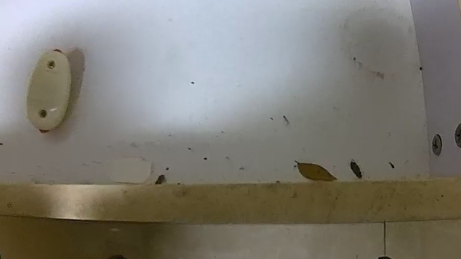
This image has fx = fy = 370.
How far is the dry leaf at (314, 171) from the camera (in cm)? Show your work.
Real size: about 2.0 cm
Endpoints: (298, 170), (331, 173)
Size in the image = sqrt((331 - 298)^2 + (173 - 170)^2) = 33 px
Depth = focal length * real size / size in the image = 370 * 2.0 / 33 = 22.4 cm
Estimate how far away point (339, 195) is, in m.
0.134
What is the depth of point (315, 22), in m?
0.234
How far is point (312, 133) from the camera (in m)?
0.227
